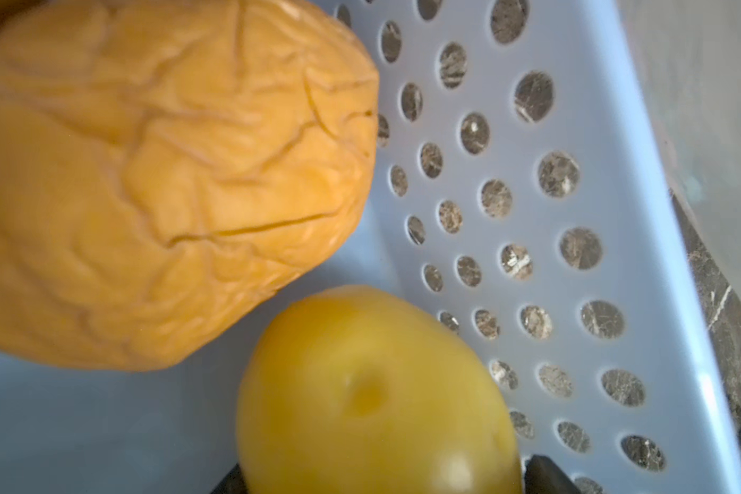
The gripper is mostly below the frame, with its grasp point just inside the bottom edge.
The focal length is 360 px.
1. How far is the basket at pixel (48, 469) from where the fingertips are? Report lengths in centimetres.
approximately 7.7cm
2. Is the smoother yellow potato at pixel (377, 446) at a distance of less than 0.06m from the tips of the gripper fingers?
yes
